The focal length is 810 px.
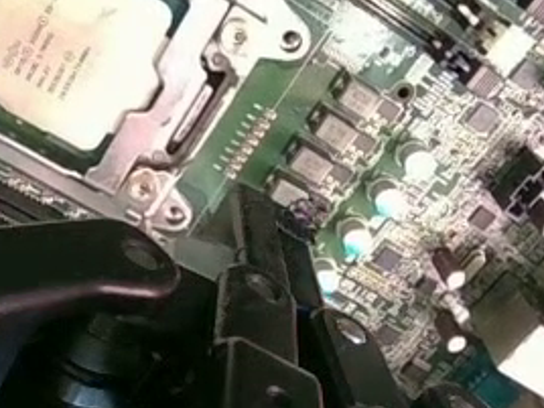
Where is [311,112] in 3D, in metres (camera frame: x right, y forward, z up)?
(0.010, 0.213, 0.023)

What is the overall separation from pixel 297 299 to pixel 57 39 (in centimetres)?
9.8

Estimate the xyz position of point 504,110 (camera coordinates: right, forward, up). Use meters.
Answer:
(0.059, 0.216, 0.024)

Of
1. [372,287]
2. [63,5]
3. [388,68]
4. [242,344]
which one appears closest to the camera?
[242,344]

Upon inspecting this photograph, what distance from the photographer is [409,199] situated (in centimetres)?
22.5

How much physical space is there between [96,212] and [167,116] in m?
0.04

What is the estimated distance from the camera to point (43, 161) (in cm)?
20.5

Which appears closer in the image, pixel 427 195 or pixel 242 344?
pixel 242 344

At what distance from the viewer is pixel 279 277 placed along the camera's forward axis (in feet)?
0.43

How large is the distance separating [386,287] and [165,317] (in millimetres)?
137

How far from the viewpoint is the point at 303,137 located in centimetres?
21.5

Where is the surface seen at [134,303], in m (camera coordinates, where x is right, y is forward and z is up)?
(-0.018, 0.103, -0.013)

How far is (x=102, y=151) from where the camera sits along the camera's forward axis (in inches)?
8.12

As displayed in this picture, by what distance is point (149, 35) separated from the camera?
0.19 m

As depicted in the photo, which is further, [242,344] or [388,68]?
[388,68]

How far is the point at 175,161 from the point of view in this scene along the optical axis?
0.694ft

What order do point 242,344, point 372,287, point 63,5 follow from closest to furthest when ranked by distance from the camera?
point 242,344, point 63,5, point 372,287

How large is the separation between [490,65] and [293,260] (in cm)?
8.0

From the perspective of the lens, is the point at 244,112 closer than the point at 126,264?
No

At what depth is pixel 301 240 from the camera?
151mm

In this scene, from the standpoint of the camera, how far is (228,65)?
20.3 cm

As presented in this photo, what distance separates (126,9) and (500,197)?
0.356ft

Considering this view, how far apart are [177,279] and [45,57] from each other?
0.336 ft
